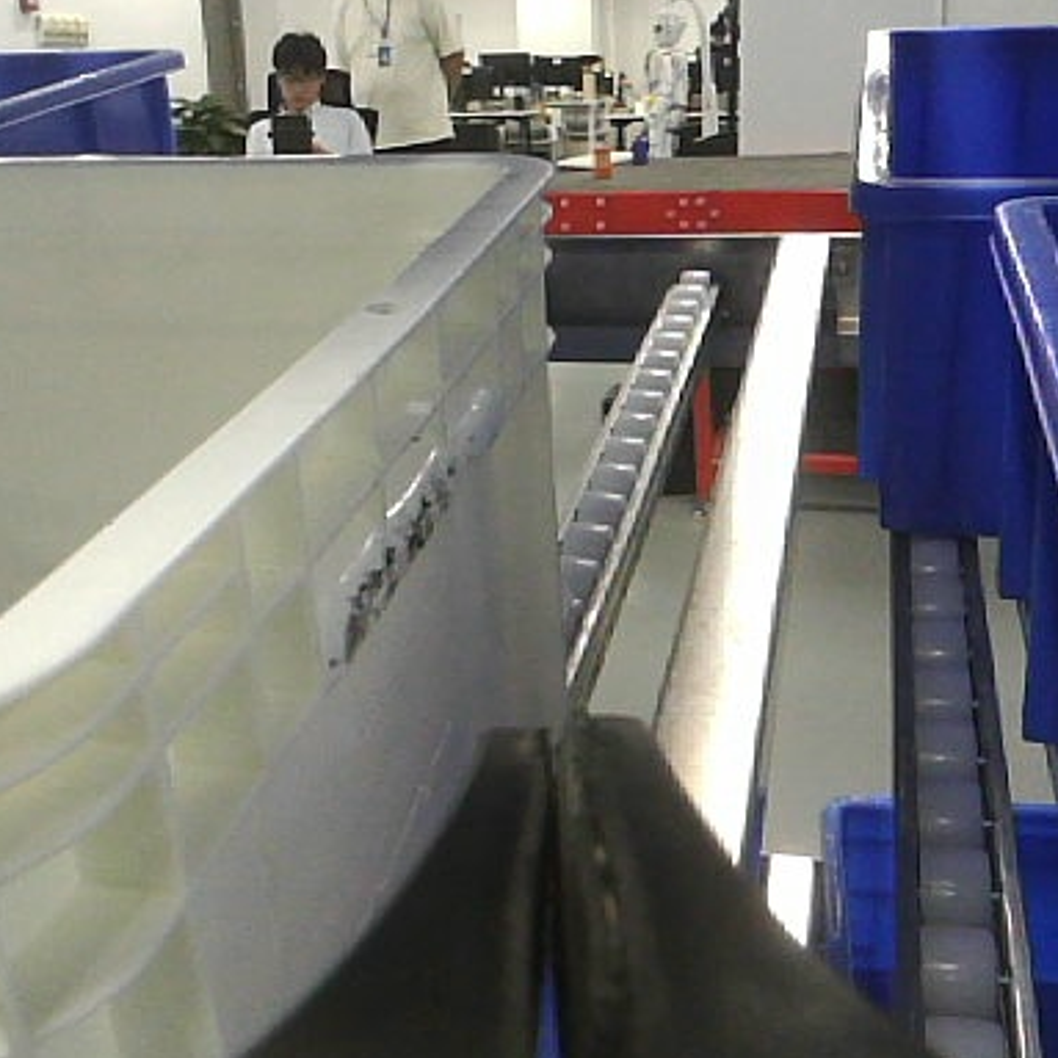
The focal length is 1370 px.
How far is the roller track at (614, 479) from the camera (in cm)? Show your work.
True size ≈ 4.0 cm
Edges: (587, 470), (655, 493)
Size in pixels = sqrt((655 - 587)^2 + (493 - 470)^2) = 72 px
Depth = focal length * true size / size in pixels = 1370 * 4.0 / 72 = 76.1 cm
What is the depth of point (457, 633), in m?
0.32
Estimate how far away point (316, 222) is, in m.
0.41
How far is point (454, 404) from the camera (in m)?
0.30
